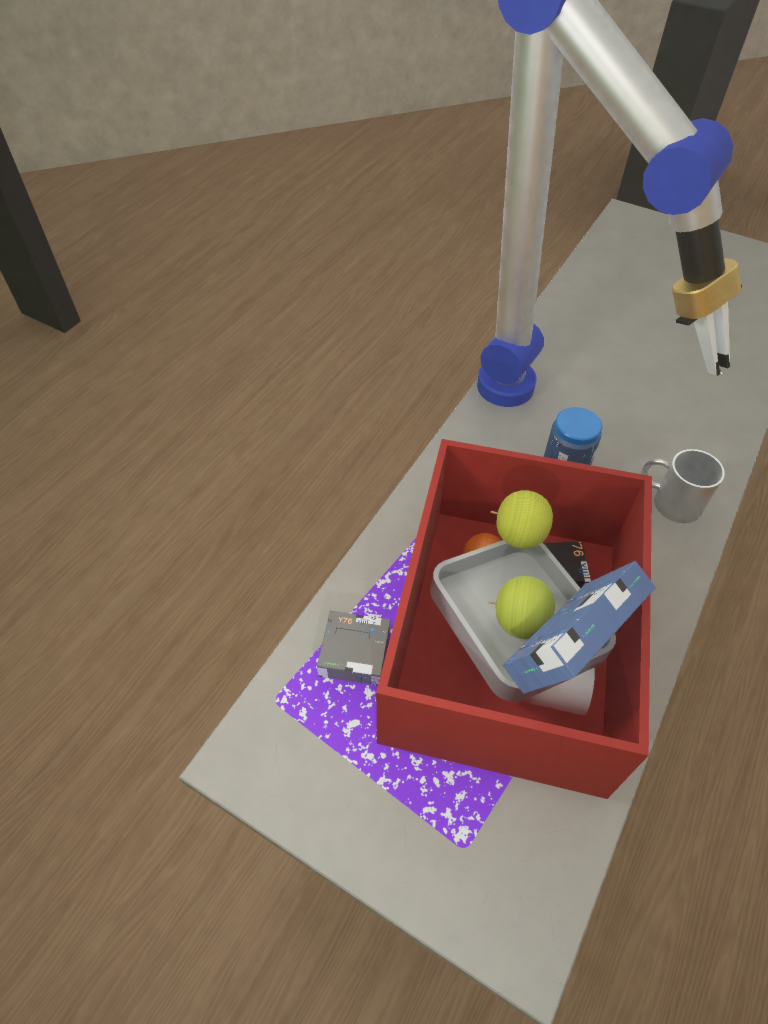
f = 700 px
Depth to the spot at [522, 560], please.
Roughly 39.9 inches from the viewpoint.
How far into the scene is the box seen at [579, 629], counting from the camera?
Its depth is about 30.3 inches.
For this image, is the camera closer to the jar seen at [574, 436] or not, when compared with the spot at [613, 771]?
No.
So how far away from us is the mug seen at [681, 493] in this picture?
Roughly 43.3 inches from the viewpoint.
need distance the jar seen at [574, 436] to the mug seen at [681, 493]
I'd say 7.5 inches.
